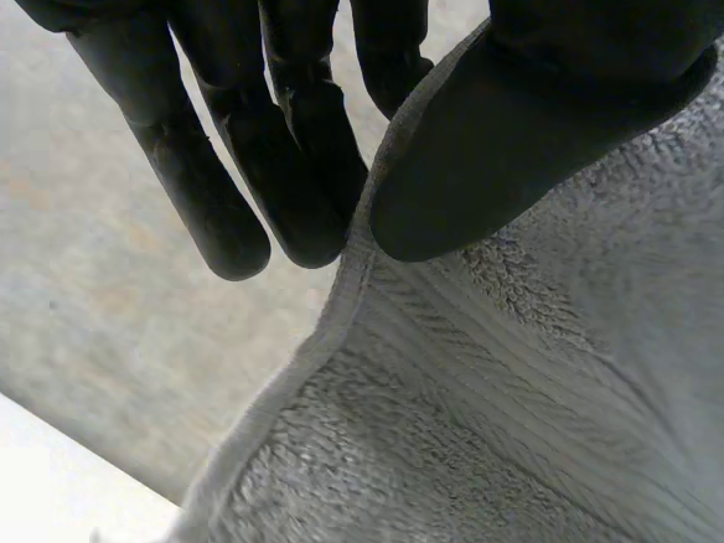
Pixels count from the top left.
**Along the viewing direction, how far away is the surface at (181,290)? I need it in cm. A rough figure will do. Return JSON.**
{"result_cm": 67}

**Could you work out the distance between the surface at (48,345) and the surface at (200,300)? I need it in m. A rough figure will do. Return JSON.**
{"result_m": 0.20}

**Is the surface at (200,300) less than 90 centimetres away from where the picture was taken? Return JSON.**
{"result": true}

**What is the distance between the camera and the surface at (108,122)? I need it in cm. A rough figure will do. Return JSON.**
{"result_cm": 63}

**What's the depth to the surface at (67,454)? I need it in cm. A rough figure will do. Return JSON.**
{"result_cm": 63}

